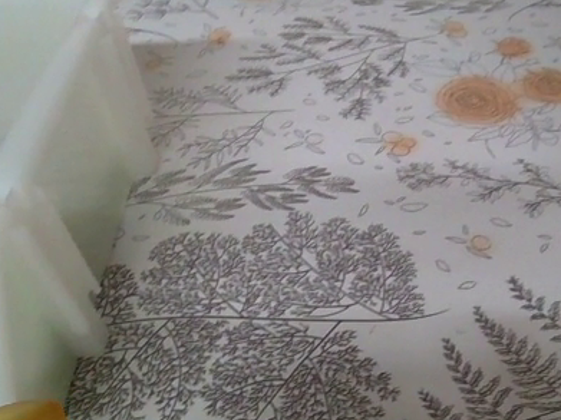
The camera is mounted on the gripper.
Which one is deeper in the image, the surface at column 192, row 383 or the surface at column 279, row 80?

The surface at column 279, row 80 is more distant.

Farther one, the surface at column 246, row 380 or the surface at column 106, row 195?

The farther one is the surface at column 106, row 195.

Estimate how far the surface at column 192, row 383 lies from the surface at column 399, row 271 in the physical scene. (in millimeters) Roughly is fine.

The distance is about 85 millimetres.

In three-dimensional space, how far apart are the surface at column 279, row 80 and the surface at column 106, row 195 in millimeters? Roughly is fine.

Roughly 120 millimetres in a straight line.

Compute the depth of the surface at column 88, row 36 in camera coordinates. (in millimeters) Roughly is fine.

The camera is 199 millimetres from the surface at column 88, row 36.

